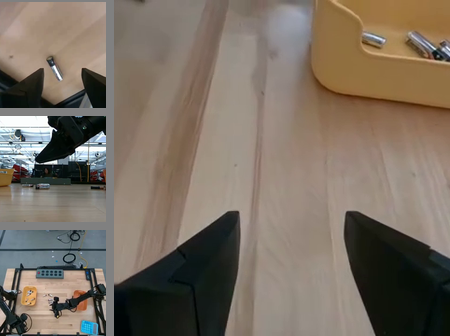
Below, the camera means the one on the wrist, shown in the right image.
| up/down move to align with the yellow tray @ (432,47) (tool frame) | 6.6 cm up |
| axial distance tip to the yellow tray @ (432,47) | 23.2 cm |
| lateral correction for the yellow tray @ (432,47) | 15.8 cm right |
